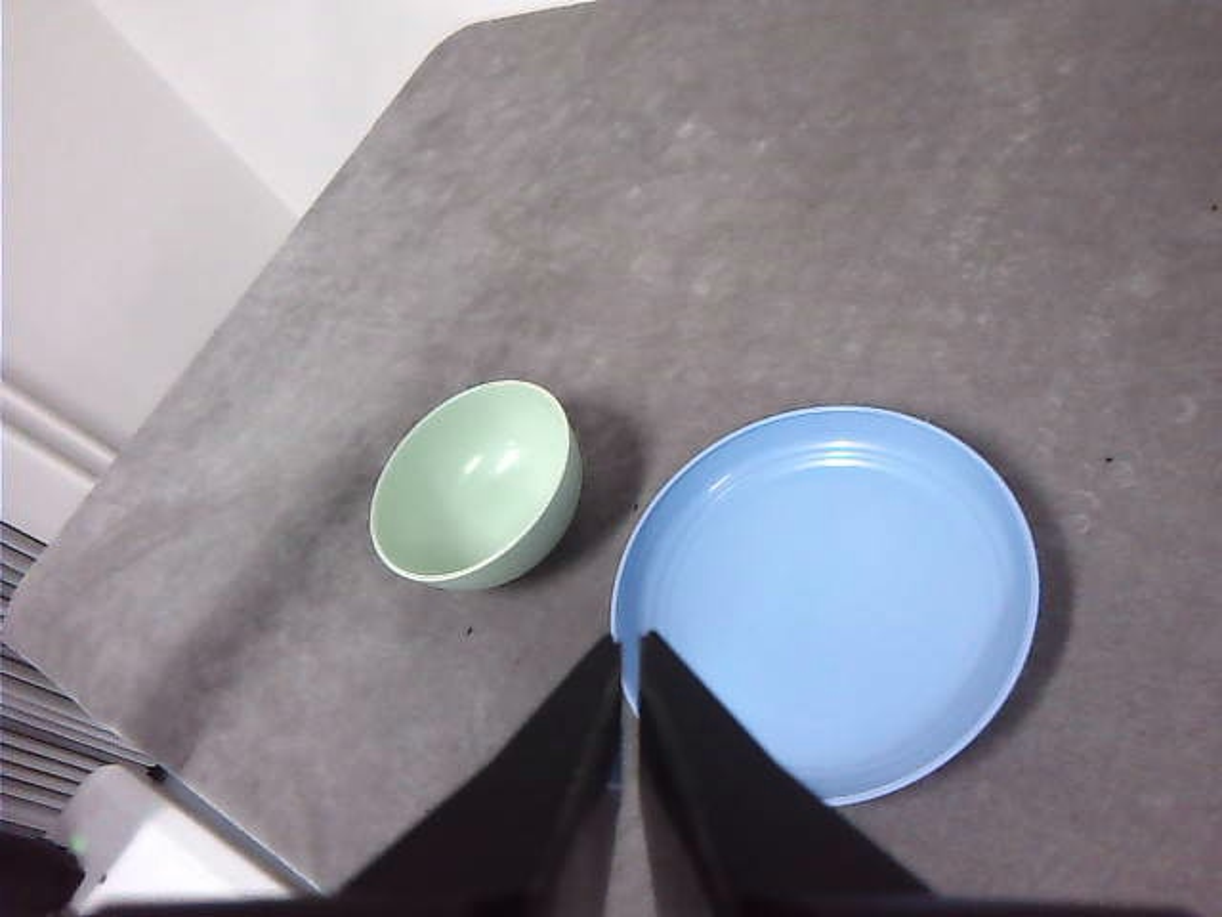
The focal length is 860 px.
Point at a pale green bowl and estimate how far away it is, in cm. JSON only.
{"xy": [478, 491], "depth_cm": 54.8}
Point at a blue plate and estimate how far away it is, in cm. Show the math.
Position in the image: (833, 564)
Opposite edges: (654, 501), (1015, 680)
Size in the image = √((1015 − 654)² + (680 − 501)²) = 403 px
True size ≈ 19.2 cm
Distance from the camera = focal length × true size ÷ size in the image = 860 × 19.2 ÷ 403 = 41.0 cm
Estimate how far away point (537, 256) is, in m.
0.673
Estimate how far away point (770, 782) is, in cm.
8.2
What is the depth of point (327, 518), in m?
0.609
